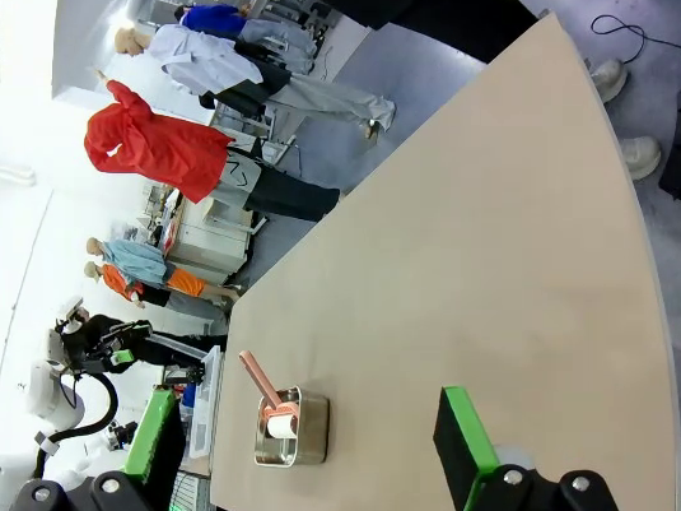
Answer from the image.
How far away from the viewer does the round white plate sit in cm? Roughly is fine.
This image doesn't seem to have a round white plate in it.

What's the z-distance of the roller handle from the camera in cm? Roughly is fine.
The scene depth at the roller handle is 72 cm.

